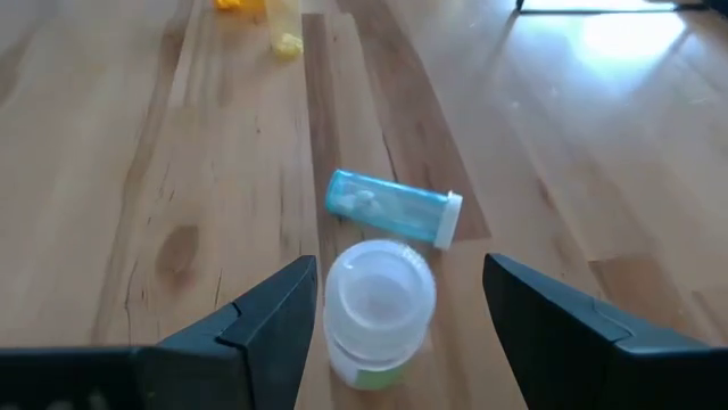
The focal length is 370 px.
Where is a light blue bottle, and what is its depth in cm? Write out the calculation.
Pixel: (391, 205)
Opposite edges: (328, 183), (456, 224)
Size in pixels = √((456 - 328)² + (224 - 183)²) = 134 px
Real size ≈ 6.4 cm
Distance from the camera = focal length · real size / size in pixels = 370 · 6.4 / 134 = 17.7 cm
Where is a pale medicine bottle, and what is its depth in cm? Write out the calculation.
Pixel: (379, 308)
Opposite edges: (323, 314), (433, 314)
Size in pixels = 433 - 323 = 110 px
Real size ≈ 3.2 cm
Distance from the camera = focal length · real size / size in pixels = 370 · 3.2 / 110 = 10.8 cm
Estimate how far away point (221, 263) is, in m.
0.169
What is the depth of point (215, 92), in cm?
24.0
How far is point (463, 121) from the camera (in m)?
0.239
